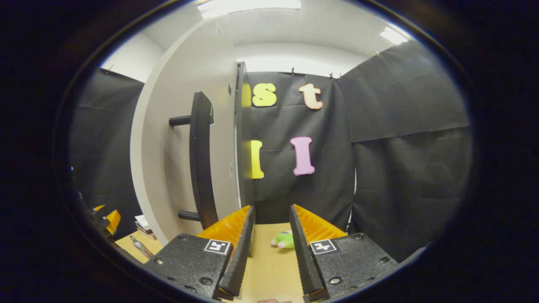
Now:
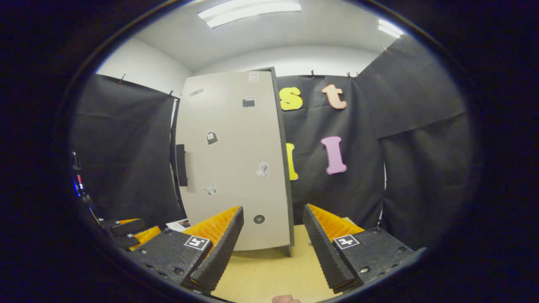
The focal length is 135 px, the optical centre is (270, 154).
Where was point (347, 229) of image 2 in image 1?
on the gripper
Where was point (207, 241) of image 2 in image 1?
on the gripper
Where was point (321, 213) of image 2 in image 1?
on the gripper
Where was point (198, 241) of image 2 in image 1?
on the gripper
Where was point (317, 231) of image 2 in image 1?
on the gripper
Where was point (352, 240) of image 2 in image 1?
on the gripper
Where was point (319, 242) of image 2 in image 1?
on the gripper
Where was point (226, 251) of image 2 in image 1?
on the gripper
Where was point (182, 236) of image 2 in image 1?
on the gripper
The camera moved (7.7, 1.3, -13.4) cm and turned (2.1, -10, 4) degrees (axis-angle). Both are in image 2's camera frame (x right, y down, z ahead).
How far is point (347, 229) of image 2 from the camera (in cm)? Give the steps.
In image 1: it moves with the camera, so can't triangulate
Depth ≈ 6.9 cm
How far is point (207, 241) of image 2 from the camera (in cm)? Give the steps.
In image 1: it moves with the camera, so can't triangulate
Depth ≈ 5.5 cm
